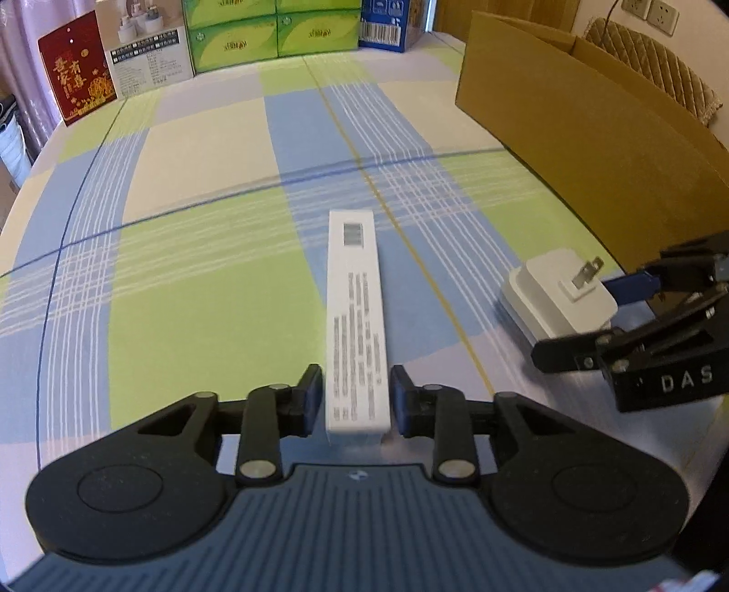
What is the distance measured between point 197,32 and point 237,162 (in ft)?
0.953

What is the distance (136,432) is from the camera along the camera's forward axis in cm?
6.5

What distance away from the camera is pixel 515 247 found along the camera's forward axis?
239 millimetres

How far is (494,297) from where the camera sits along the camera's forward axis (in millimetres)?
211

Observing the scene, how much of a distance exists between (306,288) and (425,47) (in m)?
0.553

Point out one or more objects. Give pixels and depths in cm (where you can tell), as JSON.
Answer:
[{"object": "open cardboard box", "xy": [592, 136], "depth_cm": 21.1}, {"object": "blue carton", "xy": [382, 22], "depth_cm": 42.5}, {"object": "charger", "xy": [555, 296], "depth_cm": 15.6}, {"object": "long white medicine box", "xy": [358, 318], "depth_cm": 14.5}, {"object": "red box", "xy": [77, 82]}]

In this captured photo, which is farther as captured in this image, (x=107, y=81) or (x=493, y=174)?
(x=107, y=81)

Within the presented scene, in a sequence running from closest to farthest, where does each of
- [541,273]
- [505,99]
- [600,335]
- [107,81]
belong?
1. [600,335]
2. [541,273]
3. [505,99]
4. [107,81]

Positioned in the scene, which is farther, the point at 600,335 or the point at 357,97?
the point at 357,97

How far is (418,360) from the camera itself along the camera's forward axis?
0.185m

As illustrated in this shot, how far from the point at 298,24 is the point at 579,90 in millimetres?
406

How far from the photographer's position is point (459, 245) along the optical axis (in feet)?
0.775

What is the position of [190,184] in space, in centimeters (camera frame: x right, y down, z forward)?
(-14.7, -9.3, 26.2)

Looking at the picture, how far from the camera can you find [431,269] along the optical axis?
22.2 centimetres

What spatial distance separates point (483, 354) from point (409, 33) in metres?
0.549

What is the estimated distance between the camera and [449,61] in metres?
0.465

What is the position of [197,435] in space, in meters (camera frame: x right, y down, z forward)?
(-0.039, 0.035, 0.071)

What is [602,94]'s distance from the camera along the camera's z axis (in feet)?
0.596
